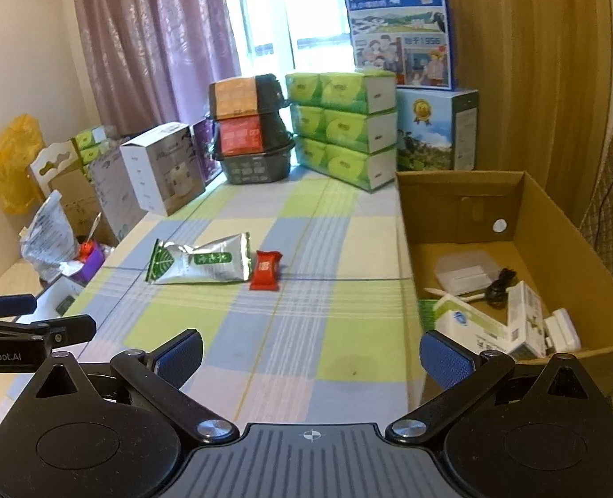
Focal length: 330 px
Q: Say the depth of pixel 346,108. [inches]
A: approximately 24 inches
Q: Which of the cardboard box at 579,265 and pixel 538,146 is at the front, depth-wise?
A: the cardboard box at 579,265
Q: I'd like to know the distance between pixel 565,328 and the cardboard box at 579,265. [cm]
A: approximately 8 centimeters
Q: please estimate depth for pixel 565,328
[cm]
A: approximately 26 centimeters
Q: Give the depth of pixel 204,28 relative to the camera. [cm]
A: approximately 134 centimeters
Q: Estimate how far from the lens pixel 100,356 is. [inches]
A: approximately 16 inches
